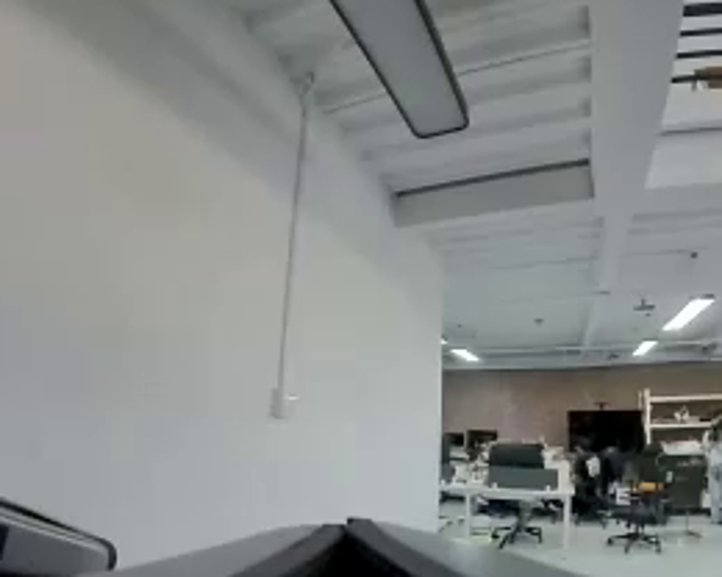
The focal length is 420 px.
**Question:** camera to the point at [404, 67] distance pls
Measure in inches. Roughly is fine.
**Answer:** 44 in.

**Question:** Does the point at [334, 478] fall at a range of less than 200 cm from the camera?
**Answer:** Yes.

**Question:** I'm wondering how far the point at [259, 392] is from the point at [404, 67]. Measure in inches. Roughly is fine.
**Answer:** 42 in.

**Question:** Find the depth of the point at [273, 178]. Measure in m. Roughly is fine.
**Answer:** 1.47 m.

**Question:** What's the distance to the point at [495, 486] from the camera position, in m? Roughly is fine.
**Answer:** 4.46 m.

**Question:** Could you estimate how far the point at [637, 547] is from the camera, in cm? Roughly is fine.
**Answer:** 403 cm.

